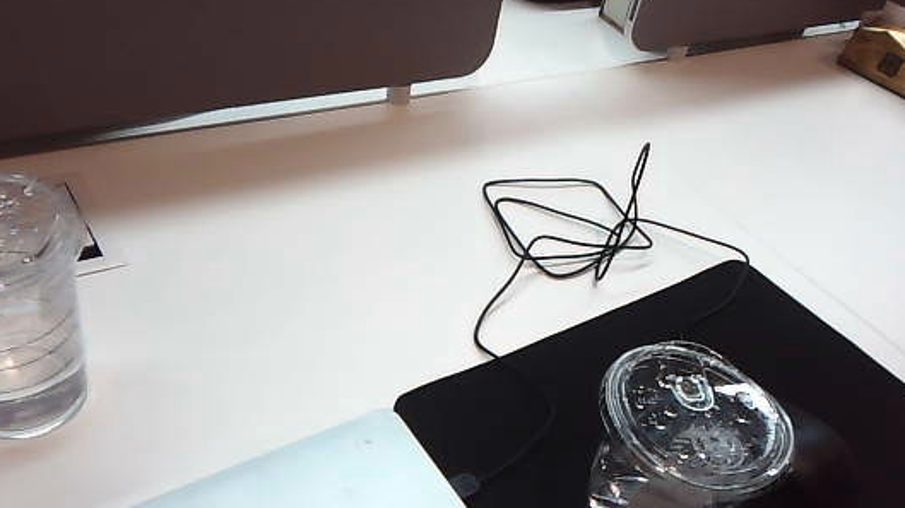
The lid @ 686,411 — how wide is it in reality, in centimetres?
9.3 cm
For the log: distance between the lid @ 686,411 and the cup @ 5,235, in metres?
0.342 m
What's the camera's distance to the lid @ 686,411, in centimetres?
38.8 cm
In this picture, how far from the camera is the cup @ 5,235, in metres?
0.374 m
